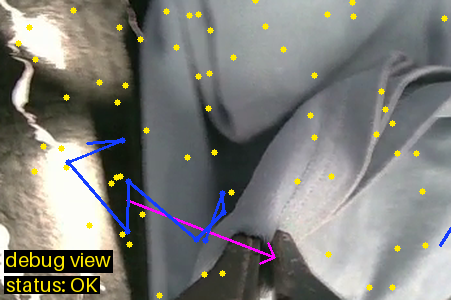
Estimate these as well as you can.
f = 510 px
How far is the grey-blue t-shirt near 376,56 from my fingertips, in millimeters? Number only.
115
